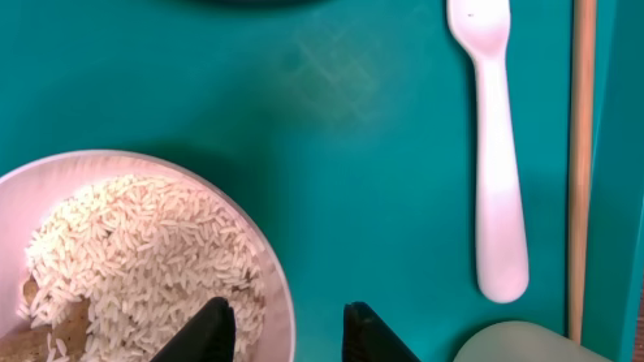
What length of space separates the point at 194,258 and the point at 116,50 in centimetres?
9.3

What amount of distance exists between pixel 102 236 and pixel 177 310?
42mm

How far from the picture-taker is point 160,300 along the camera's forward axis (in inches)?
6.43

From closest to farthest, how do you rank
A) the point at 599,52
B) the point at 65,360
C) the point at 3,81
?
the point at 65,360
the point at 3,81
the point at 599,52

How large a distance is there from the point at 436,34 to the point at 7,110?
0.185m

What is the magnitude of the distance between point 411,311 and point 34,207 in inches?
6.42

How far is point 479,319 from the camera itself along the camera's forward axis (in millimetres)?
200

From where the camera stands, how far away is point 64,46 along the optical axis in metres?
0.167

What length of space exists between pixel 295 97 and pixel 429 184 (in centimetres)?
7.0

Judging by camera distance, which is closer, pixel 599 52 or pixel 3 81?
pixel 3 81

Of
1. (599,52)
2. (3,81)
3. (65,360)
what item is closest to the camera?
(65,360)

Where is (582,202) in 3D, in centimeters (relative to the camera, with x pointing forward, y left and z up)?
(19.4, -11.4, -0.9)

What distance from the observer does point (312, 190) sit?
185mm

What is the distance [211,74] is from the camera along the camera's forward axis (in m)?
0.175

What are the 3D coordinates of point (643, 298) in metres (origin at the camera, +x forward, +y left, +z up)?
(0.212, -0.152, -0.056)

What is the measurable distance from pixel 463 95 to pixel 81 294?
177mm

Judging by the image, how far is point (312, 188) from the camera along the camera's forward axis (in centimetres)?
18.5

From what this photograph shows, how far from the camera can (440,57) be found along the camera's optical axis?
184 millimetres

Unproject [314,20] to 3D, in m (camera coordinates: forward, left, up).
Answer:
(0.177, 0.003, 0.068)

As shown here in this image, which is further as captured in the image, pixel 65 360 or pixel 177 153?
pixel 177 153

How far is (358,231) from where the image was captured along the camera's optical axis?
18.9 centimetres

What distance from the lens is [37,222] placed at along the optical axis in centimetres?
15.8

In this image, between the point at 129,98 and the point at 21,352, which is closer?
the point at 21,352
